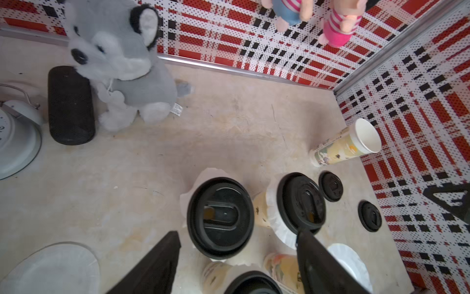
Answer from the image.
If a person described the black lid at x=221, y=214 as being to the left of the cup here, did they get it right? yes
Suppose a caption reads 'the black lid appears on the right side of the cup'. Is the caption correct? no
